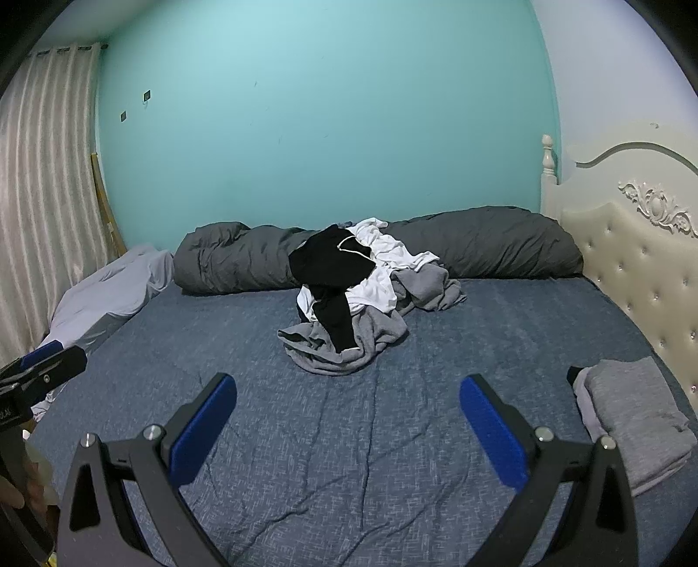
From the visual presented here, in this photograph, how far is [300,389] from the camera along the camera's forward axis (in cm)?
58.4

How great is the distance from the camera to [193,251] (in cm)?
101.4

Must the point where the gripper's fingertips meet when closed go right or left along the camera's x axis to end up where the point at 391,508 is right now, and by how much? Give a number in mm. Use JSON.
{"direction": "right", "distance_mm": 69}

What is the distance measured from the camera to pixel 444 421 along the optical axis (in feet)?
1.526

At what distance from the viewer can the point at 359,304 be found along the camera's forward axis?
0.728 metres

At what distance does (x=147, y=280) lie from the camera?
1080mm

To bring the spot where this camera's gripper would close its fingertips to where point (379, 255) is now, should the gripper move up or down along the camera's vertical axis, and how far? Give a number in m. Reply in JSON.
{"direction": "up", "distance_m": 0.181}

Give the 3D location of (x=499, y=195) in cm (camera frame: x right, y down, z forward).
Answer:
(73.1, -50.3, 107.1)

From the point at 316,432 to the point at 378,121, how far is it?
3.916ft

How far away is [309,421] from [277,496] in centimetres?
17.4

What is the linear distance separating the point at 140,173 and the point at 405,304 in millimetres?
1779

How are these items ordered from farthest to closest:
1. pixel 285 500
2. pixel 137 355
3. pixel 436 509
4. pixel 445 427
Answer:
1. pixel 137 355
2. pixel 445 427
3. pixel 285 500
4. pixel 436 509

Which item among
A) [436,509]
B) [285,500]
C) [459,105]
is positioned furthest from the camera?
[459,105]

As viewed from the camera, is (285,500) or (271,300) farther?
(271,300)

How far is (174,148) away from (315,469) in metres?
1.668

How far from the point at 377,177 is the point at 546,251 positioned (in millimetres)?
792

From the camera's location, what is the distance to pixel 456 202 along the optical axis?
3.713ft

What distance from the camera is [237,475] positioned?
15.65 inches

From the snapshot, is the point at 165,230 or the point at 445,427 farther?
the point at 165,230

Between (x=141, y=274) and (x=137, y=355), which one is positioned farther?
(x=141, y=274)

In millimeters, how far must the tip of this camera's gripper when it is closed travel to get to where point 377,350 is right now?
543

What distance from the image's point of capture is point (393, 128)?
100.7 cm

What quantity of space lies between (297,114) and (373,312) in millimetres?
995

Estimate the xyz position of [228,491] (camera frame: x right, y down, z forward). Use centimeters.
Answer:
(-22.2, 35.9, 36.5)

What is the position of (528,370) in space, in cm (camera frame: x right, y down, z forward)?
(43.5, 17.2, 51.8)

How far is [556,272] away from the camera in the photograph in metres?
0.776

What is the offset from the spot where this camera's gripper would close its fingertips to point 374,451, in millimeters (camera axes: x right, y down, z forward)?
(47, 243, 304)
